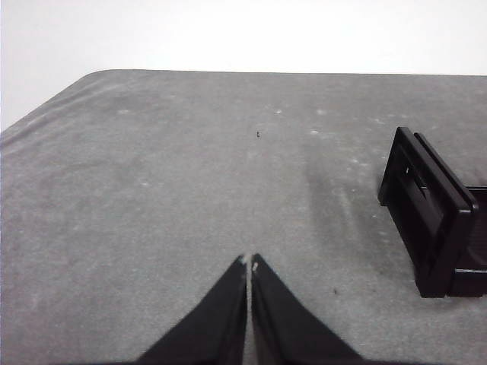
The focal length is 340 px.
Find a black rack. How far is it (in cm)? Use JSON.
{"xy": [438, 214], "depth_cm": 24.3}
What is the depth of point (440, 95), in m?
0.589
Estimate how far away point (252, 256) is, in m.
0.282
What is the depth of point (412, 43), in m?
0.643
